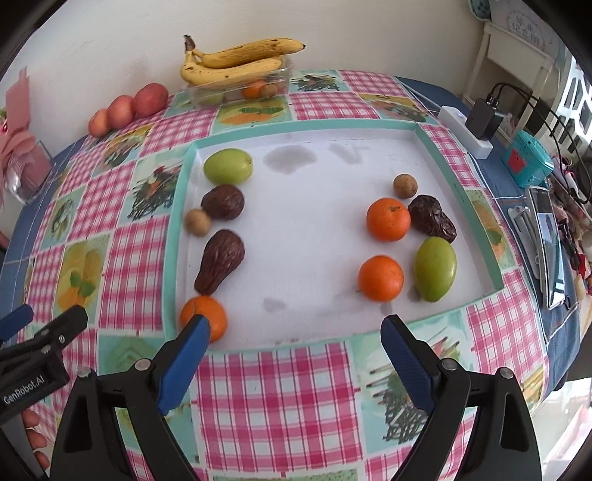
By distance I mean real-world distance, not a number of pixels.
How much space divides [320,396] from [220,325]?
9.0 centimetres

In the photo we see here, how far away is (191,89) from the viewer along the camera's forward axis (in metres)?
0.280

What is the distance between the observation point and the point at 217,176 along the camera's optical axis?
21.1cm

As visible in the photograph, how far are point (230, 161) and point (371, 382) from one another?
0.749 feet

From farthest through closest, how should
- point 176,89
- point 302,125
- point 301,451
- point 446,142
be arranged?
point 176,89 > point 446,142 > point 302,125 > point 301,451

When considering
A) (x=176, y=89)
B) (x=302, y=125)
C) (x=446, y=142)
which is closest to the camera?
(x=302, y=125)

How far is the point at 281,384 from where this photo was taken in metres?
0.145

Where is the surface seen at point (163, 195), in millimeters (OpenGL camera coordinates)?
(-158, 56, -239)

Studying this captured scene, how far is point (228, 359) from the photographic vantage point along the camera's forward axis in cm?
15.6

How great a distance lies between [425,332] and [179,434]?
0.225 meters

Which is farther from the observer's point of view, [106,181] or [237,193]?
[106,181]

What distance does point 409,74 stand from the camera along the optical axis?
413 millimetres

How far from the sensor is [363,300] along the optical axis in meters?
0.174

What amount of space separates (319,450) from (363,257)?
0.164 metres

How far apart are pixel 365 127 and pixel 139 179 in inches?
12.15

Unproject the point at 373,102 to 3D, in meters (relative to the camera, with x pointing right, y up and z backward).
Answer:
(0.131, 0.237, -0.325)

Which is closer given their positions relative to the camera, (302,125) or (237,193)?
(237,193)

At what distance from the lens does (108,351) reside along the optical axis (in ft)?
0.489

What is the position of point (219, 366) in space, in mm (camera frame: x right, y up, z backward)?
(-60, -97, -153)

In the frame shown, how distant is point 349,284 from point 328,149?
0.163m

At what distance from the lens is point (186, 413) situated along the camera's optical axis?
12.9 cm

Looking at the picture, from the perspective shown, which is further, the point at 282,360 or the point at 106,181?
the point at 106,181

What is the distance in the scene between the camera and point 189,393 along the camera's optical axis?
139 mm
